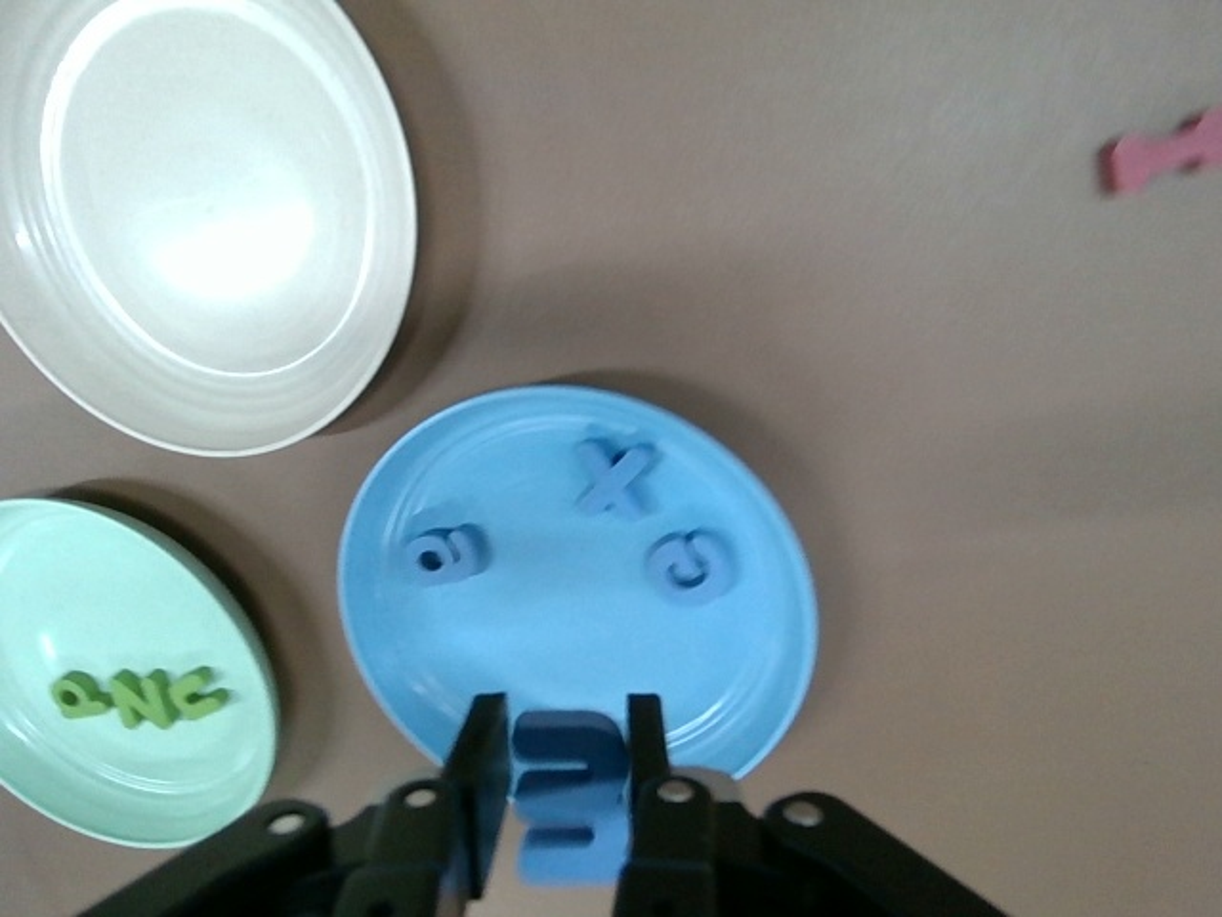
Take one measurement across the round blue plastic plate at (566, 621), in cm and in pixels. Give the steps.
Real size ~ 19.5 cm
Edges: (339, 564), (812, 589)
Size in pixels = sqrt((812 - 339)**2 + (589 - 564)**2) = 474 px
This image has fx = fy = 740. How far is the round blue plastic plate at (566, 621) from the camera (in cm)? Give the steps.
Depth = focal length * real size / size in pixels = 740 * 19.5 / 474 = 30.4 cm
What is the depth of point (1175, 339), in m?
0.253
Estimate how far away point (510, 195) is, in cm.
27.7
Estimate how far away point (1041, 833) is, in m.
0.323
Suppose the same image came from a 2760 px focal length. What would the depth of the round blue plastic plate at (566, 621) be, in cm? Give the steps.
Depth = focal length * real size / size in pixels = 2760 * 19.5 / 474 = 113.5 cm
